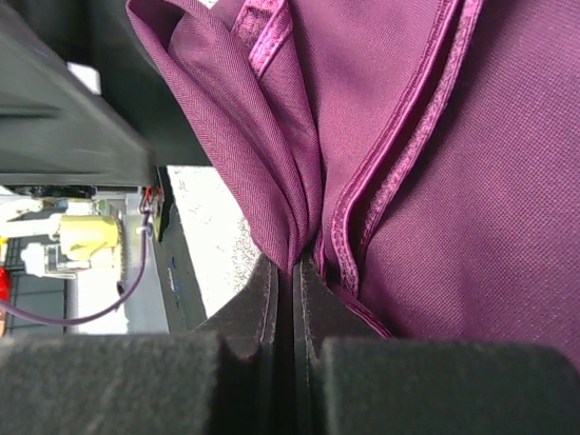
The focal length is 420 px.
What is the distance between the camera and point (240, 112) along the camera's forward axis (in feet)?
0.454

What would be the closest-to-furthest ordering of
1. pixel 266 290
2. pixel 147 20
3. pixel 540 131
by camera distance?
pixel 540 131 < pixel 266 290 < pixel 147 20

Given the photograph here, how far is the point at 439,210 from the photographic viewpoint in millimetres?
100

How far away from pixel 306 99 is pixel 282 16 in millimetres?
28

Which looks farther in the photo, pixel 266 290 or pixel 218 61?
pixel 218 61

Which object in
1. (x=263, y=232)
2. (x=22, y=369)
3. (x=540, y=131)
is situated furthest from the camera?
(x=263, y=232)

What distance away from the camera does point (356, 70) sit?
0.122 m

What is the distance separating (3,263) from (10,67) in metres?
2.520

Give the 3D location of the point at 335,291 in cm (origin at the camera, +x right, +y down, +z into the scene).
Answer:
(1.4, 2.2, 12.3)

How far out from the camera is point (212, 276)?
0.281 m

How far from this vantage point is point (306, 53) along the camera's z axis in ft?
0.458

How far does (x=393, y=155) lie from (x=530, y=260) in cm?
4.1

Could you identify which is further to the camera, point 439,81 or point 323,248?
point 323,248

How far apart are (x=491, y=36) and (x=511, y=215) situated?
3.8cm

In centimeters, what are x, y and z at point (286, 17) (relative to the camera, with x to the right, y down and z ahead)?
(-0.1, -6.5, 13.3)

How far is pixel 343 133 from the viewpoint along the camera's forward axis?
12.8 centimetres

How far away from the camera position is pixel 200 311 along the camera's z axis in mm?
312

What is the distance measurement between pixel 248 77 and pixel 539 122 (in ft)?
0.288

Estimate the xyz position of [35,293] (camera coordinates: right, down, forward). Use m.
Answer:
(-1.350, 0.403, 2.193)

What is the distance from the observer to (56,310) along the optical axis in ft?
7.304

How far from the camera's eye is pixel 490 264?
0.088 m

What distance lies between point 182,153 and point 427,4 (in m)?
0.141

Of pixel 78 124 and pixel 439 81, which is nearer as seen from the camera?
pixel 439 81
